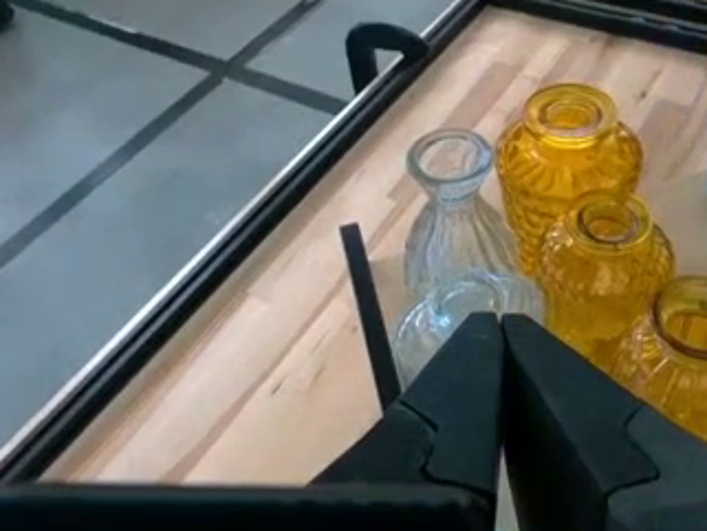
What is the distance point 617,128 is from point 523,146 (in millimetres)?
46

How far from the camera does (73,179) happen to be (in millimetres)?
2143

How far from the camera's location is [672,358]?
24.4cm

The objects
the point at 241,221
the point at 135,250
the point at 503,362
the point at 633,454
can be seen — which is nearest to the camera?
the point at 633,454

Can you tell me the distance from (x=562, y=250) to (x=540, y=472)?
0.744 feet

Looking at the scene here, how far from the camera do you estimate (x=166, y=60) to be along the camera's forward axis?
8.123 feet

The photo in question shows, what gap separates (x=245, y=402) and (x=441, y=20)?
49.1 cm

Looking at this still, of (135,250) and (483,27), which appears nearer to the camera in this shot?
(483,27)

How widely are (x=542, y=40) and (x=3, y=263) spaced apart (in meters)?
1.655

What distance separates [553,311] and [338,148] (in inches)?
17.05

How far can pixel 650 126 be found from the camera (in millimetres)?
659

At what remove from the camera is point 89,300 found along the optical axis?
182.7cm

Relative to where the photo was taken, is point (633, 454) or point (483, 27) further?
point (483, 27)

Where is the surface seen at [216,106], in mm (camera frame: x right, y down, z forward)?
(-416, -493, 2246)

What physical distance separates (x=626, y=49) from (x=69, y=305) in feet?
4.943

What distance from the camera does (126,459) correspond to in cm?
54.3

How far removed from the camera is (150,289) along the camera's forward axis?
1.812m

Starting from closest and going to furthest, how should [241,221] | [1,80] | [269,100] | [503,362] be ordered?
1. [503,362]
2. [241,221]
3. [269,100]
4. [1,80]

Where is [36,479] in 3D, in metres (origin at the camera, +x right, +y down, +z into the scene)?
(-0.224, 0.151, 0.547)

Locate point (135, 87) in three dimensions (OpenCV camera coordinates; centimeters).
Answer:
(-70.5, -58.6, 239.6)

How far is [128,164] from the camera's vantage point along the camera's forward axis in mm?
2144

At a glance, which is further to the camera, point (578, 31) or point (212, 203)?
point (212, 203)

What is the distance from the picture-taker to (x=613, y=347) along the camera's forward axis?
28.9cm
